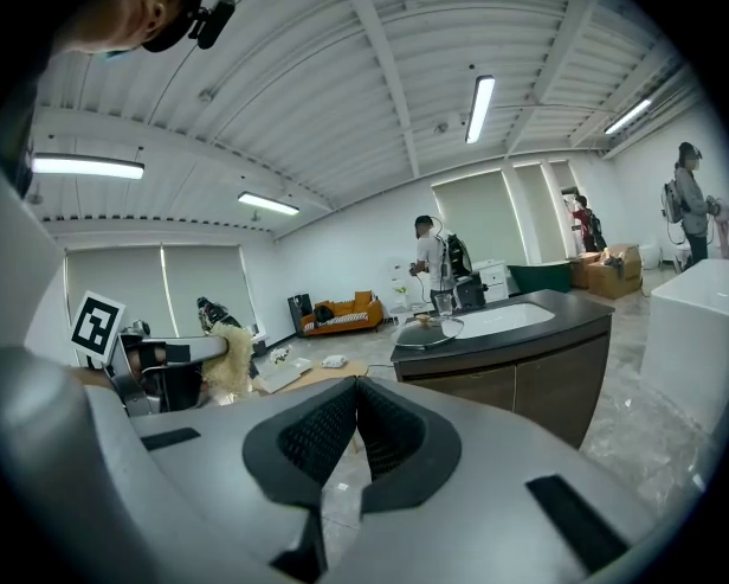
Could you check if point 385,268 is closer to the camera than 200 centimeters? nope
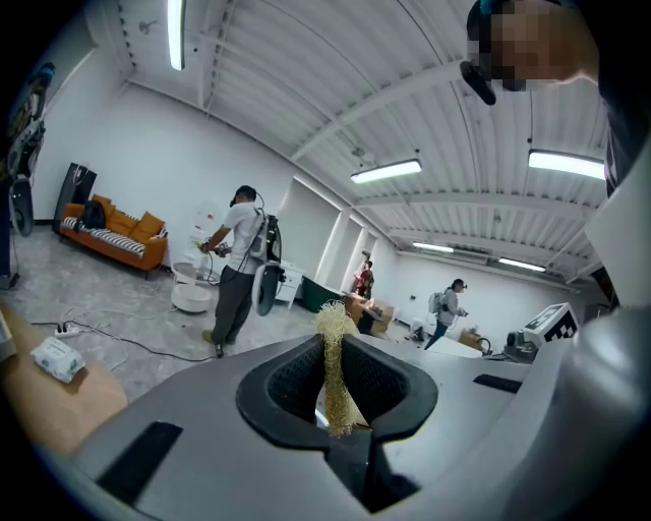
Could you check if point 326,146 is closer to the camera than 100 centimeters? nope
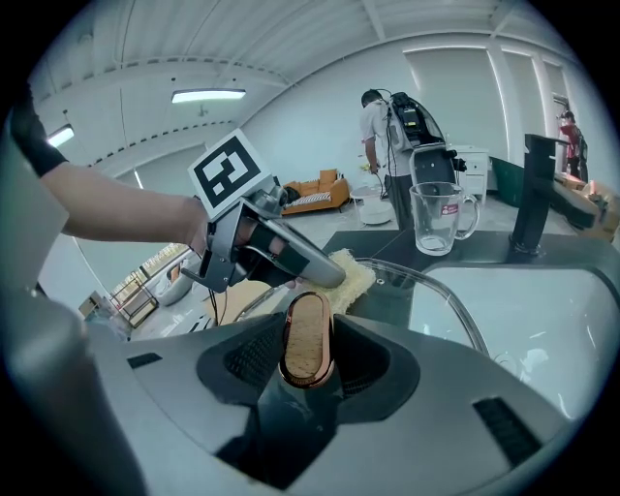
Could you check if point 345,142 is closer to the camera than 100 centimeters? nope
